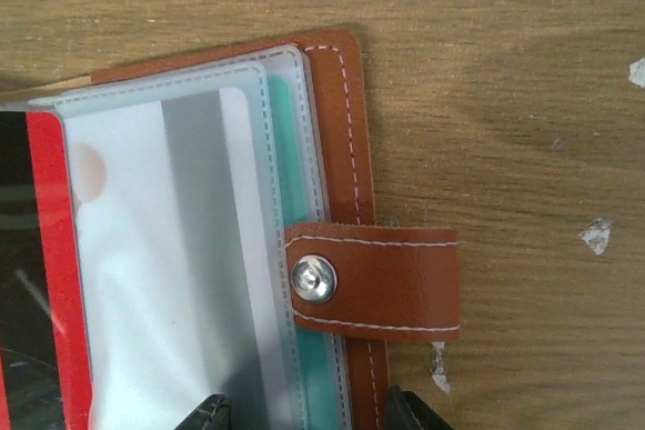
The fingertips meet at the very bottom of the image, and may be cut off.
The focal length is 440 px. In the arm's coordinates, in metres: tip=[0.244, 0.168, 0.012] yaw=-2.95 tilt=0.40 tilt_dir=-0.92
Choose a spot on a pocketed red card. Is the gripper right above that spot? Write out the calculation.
Pocketed red card: pixel (21, 361)
Where the gripper would land: (312, 417)
Error right in the image ≈ -0.064 m
Error up in the image ≈ 0.012 m
Image right, in the arm's axes = (cos(yaw), sin(yaw)) = (cos(-2.95), sin(-2.95)) = (-0.982, -0.190)
Image up, in the arm's axes = (-sin(yaw), cos(yaw)) = (0.190, -0.982)
Move = error right × image right + error up × image up = -0.064 × (-0.982, -0.190) + 0.012 × (0.190, -0.982) = (0.065, 0.000) m
Goal = tip + move = (0.244, 0.168) + (0.065, 0.000) = (0.309, 0.168) m
Distance to move = √(0.065² + 0.000²) = 0.065 m
Lined up (within 0.02 m)? 0.065 ≥ 0.02, so no
